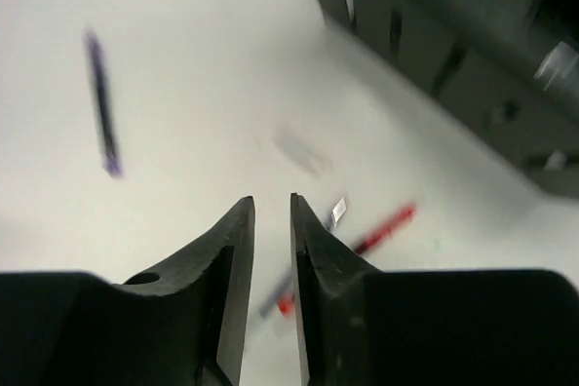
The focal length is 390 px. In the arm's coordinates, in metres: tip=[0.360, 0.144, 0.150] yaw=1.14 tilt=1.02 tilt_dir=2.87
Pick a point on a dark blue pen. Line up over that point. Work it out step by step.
Dark blue pen: pixel (96, 55)
Spot straight below the gripper: (321, 203)
Error right in the picture ~ -0.186 m
Error up in the picture ~ 0.124 m
Picture right, in the arm's axes = (cos(yaw), sin(yaw)) = (cos(1.14), sin(1.14)) = (0.418, 0.909)
Picture up, in the arm's axes = (-sin(yaw), cos(yaw)) = (-0.909, 0.418)
Move = error right * picture right + error up * picture up = -0.186 * (0.418, 0.909) + 0.124 * (-0.909, 0.418) = (-0.190, -0.117) m
Target = tip + move = (0.360, 0.144) + (-0.190, -0.117) = (0.170, 0.027) m
Distance to move = sqrt((-0.190)**2 + (-0.117)**2) = 0.223 m
Already lined up (within 0.02 m)? 0.223 >= 0.02, so no
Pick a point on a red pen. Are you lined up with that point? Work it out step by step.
Red pen: pixel (404, 215)
Spot straight below the gripper: (321, 203)
Error right in the picture ~ 0.055 m
Error up in the picture ~ -0.009 m
Picture right, in the arm's axes = (cos(yaw), sin(yaw)) = (cos(1.14), sin(1.14)) = (0.418, 0.909)
Picture up, in the arm's axes = (-sin(yaw), cos(yaw)) = (-0.909, 0.418)
Move = error right * picture right + error up * picture up = 0.055 * (0.418, 0.909) + (-0.009) * (-0.909, 0.418) = (0.031, 0.046) m
Target = tip + move = (0.360, 0.144) + (0.031, 0.046) = (0.391, 0.190) m
Distance to move = sqrt(0.031**2 + 0.046**2) = 0.055 m
Lined up (within 0.02 m)? 0.055 >= 0.02, so no
